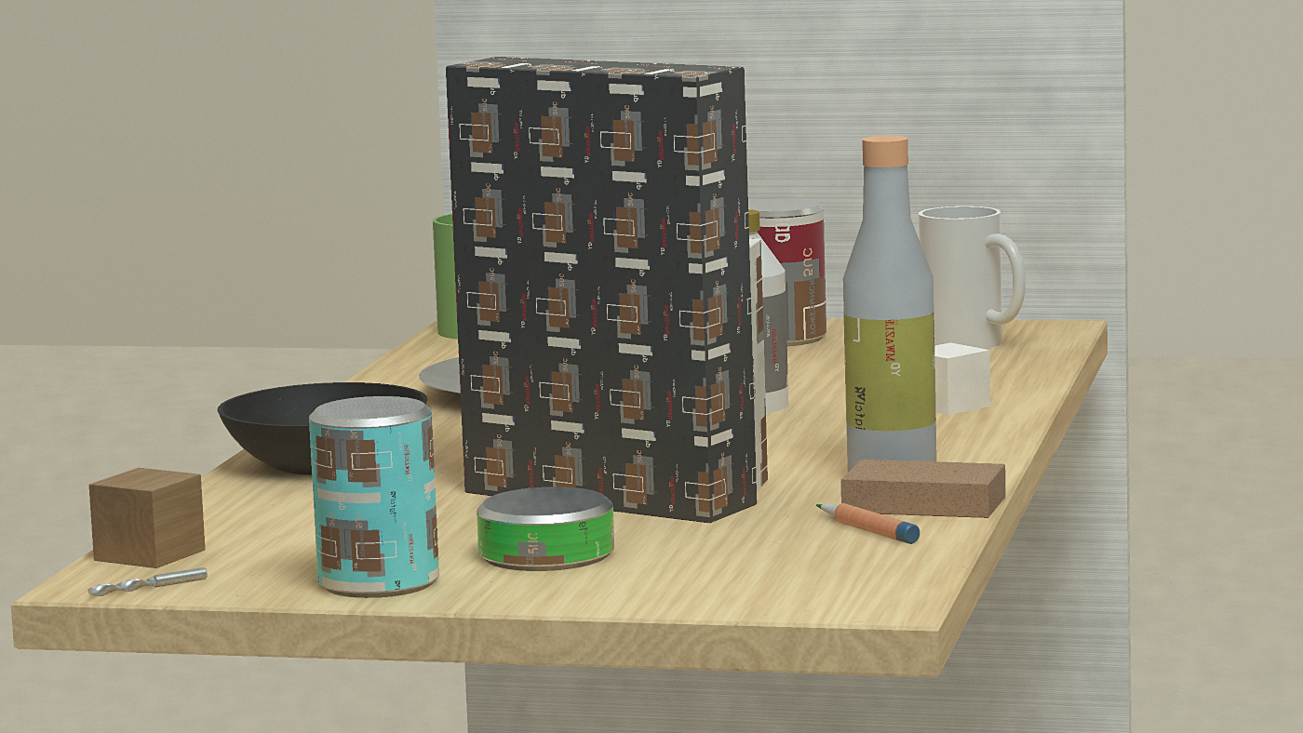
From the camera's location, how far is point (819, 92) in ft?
9.929

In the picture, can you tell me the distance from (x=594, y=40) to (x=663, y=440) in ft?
2.632

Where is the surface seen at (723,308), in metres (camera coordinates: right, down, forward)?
(0.046, -0.037, 2.313)

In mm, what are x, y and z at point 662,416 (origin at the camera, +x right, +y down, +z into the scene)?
(7, 32, 2326)

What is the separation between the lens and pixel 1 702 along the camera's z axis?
4969 millimetres

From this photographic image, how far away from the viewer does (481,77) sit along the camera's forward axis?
7.735 feet

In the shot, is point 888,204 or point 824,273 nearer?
point 888,204

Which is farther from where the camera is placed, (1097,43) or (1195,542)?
(1195,542)

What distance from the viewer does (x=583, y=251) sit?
2.338 metres

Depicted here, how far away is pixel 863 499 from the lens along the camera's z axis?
7.648 ft

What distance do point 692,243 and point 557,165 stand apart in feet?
0.370

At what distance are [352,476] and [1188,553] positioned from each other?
139.71 inches

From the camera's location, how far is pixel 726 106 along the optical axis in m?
2.296

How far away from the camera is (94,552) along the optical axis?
2.278m

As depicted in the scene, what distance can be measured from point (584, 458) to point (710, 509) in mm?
100

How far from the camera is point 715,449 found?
7.607 ft

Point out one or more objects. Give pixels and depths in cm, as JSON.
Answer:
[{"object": "box", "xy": [604, 281], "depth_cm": 233.2}, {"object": "can", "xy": [374, 496], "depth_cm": 215.1}]

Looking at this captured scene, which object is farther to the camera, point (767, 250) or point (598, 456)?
point (767, 250)
